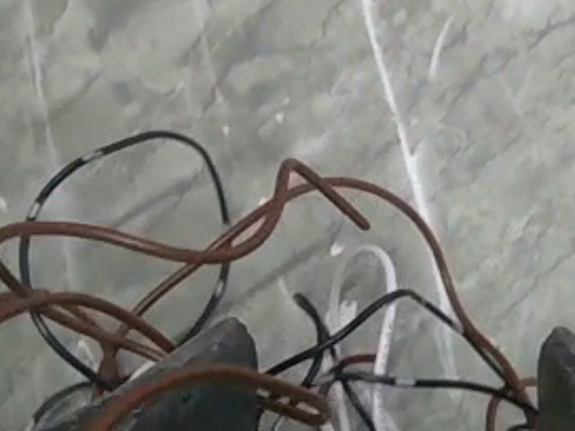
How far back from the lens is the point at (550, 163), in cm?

About 22.7 centimetres.

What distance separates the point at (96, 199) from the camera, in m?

About 0.190 metres.

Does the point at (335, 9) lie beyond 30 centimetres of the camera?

No.

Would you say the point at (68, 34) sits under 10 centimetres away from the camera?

No.

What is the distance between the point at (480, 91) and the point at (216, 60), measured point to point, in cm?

About 6.7 centimetres.

